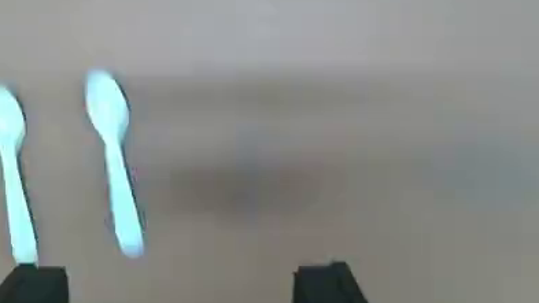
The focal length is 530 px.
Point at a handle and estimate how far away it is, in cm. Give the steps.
Position in the image: (126, 221)
Edge pixels: (115, 144), (132, 257)
Size in the image = sqrt((132 - 115)^2 + (257 - 144)^2) = 114 px
True size: about 10.2 cm
Distance = focal length * true size / size in the image = 530 * 10.2 / 114 = 47.4 cm
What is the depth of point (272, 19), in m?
0.440
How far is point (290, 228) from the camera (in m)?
0.461
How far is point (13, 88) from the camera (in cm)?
45.5
